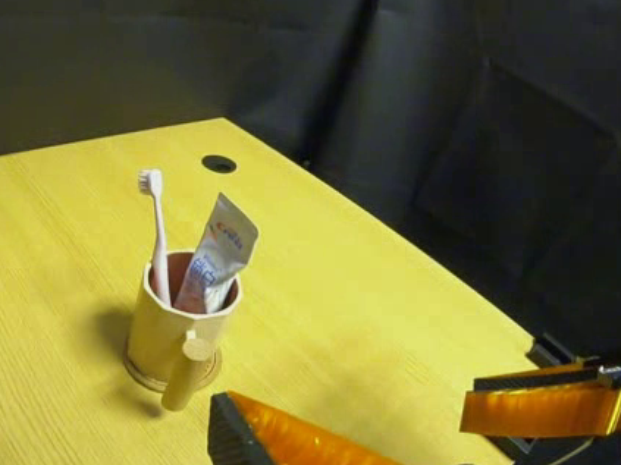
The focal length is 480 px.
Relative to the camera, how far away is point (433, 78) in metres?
0.910

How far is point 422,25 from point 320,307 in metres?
0.679

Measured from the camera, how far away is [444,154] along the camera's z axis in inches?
38.25

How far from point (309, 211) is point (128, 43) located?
14.24 inches

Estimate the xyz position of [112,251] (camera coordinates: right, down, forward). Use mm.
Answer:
(-211, 25, 472)

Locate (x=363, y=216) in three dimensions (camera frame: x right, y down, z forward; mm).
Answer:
(82, -26, 715)

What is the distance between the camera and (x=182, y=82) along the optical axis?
66.5 cm

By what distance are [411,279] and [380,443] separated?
0.888 ft

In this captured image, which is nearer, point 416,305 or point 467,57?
point 416,305

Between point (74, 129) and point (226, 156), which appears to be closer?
point (74, 129)

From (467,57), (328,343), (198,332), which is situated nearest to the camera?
(198,332)

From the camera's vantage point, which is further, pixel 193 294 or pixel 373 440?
pixel 373 440

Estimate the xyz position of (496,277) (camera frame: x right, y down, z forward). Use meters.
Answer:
(0.414, 0.111, 0.956)

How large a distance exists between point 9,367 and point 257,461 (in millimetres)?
312

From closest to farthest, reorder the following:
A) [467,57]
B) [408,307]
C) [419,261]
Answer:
[408,307] < [419,261] < [467,57]

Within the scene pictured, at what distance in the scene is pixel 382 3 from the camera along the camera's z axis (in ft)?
2.697

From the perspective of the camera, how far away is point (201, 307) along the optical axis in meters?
0.348

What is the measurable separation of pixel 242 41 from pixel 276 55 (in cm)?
10.2

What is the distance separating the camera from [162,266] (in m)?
0.336

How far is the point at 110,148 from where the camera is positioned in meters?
0.641

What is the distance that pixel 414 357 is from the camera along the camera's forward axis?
1.658ft

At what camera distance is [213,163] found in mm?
704

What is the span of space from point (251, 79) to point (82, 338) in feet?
1.934
